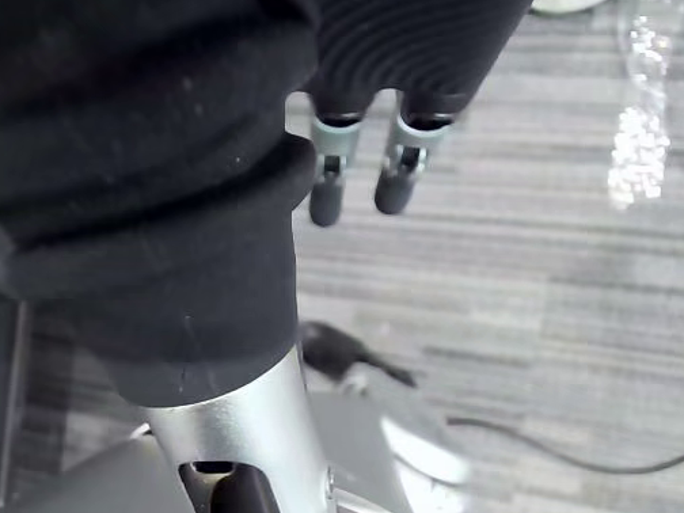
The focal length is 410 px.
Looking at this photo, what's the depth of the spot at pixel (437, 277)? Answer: 0.561 metres
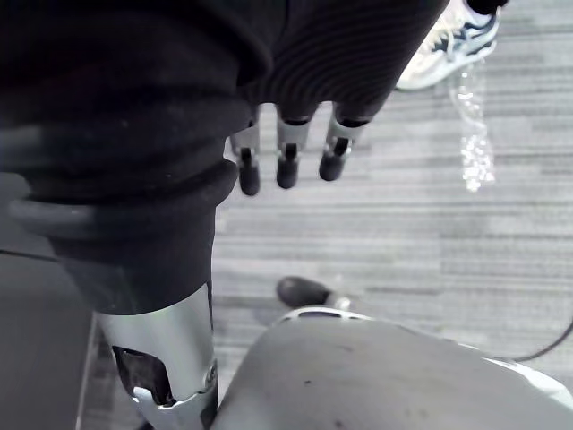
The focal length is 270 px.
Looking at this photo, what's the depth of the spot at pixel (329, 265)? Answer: 0.572 metres
